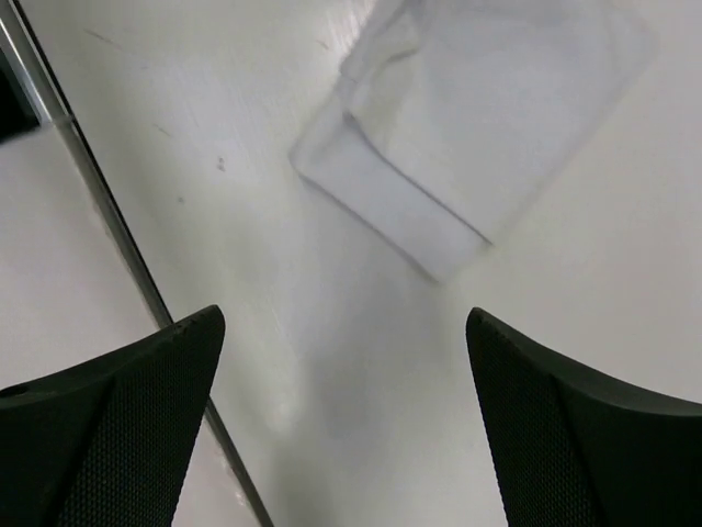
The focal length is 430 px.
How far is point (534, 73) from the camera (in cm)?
27.7
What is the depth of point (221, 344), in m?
0.144
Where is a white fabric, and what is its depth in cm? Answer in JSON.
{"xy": [464, 99], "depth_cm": 28.2}
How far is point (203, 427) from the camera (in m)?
0.363
